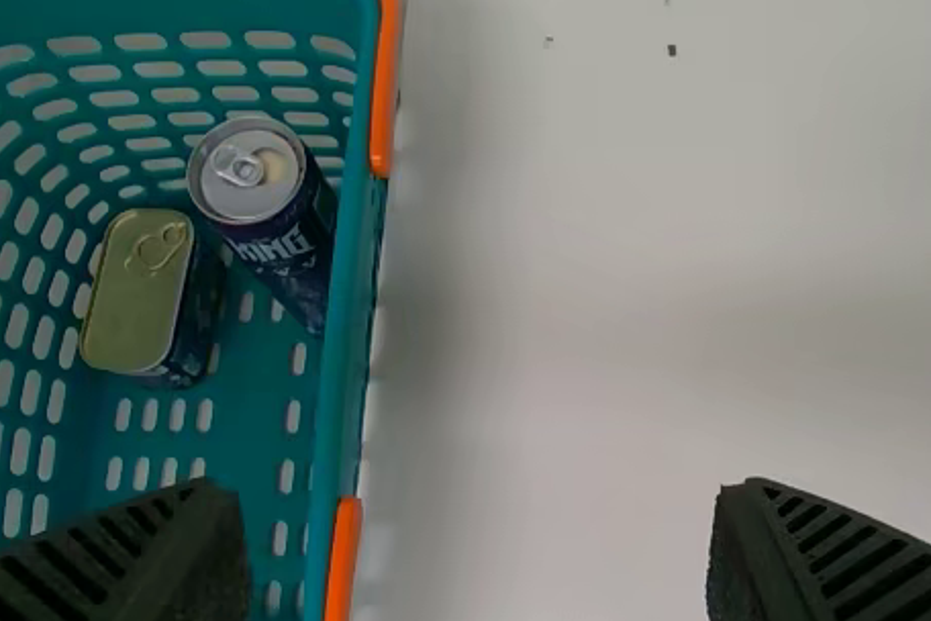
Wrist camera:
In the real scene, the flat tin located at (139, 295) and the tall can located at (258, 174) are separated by 151 millimetres, point to point.
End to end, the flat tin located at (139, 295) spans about 101 millimetres.
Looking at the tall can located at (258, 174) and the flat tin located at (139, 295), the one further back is the flat tin.
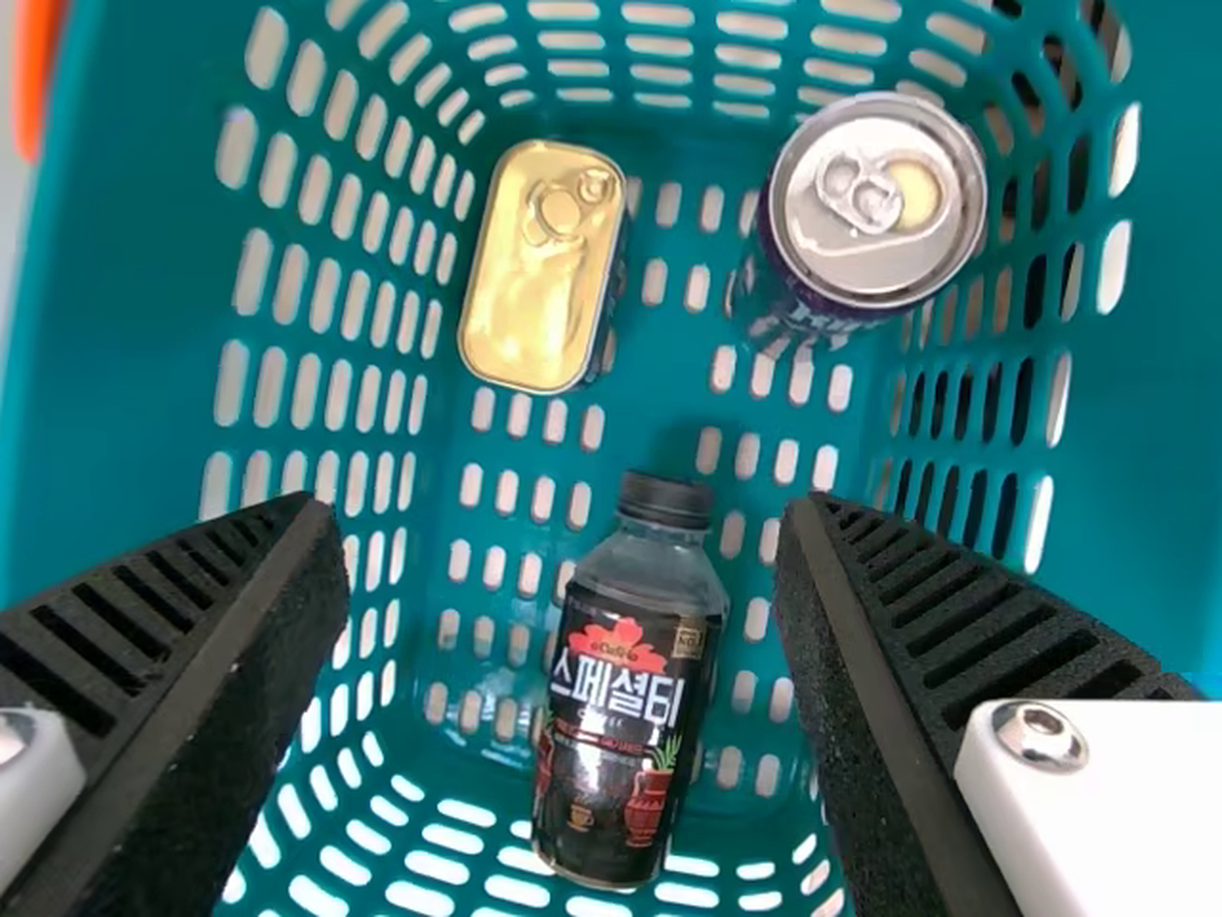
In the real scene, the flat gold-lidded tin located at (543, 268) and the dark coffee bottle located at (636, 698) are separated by 174 millimetres, point to point.
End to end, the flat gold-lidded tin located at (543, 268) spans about 102 millimetres.
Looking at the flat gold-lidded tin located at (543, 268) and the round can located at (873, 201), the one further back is the flat gold-lidded tin.
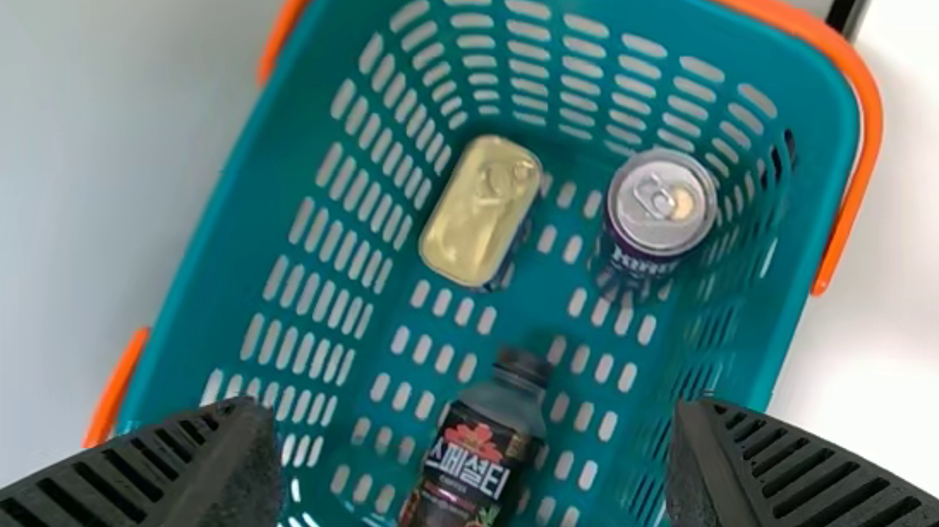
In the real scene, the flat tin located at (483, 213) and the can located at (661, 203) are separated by 148 millimetres, point to point.
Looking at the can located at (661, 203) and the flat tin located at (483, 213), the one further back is the flat tin.
